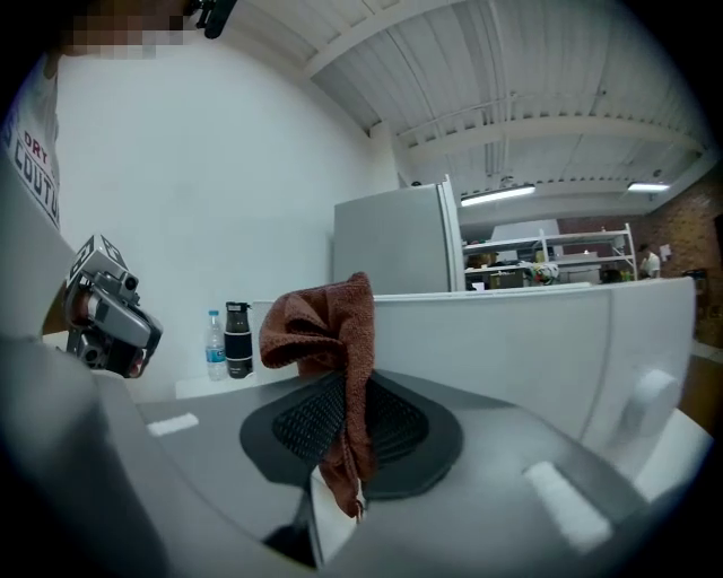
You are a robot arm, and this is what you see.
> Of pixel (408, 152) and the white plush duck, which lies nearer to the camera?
I can't spot any white plush duck.
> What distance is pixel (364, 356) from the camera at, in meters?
0.089 m
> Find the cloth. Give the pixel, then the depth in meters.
(329, 338), 0.096 m
